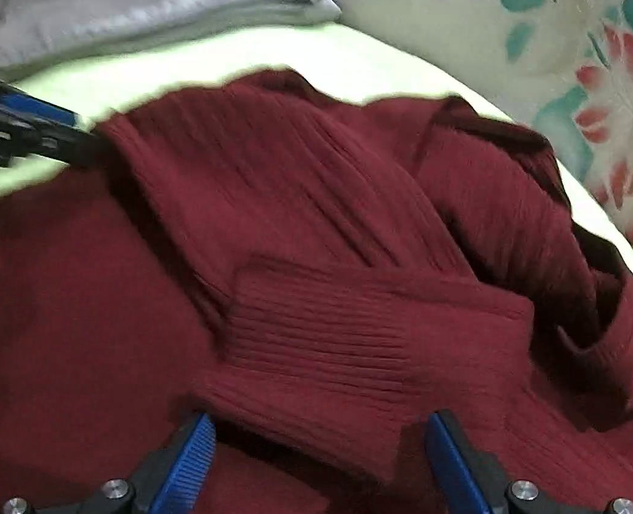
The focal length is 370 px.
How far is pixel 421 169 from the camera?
217mm

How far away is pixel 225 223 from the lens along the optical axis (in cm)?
17.2

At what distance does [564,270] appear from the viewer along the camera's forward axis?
0.579ft

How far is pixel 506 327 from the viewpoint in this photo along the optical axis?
0.144m

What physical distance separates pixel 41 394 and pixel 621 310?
259 millimetres

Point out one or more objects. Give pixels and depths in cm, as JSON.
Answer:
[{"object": "ribbed sleeve cuff", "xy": [353, 354], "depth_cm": 12.6}, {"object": "sweater", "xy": [50, 342], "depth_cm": 11.6}]

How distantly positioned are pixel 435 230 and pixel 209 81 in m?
0.242

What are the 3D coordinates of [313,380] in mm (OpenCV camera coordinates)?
(-1, 42, 123)

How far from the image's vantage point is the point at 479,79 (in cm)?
37.2

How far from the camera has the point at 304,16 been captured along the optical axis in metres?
0.425

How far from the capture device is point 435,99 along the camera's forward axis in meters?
0.246

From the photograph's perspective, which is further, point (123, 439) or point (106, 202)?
point (106, 202)

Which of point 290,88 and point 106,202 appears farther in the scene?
point 290,88

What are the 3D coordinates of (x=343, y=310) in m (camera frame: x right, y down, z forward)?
(0.010, 0.020, 0.135)

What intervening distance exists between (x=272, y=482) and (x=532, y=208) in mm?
203

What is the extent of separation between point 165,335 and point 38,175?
6.22 inches

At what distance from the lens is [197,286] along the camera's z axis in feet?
0.502
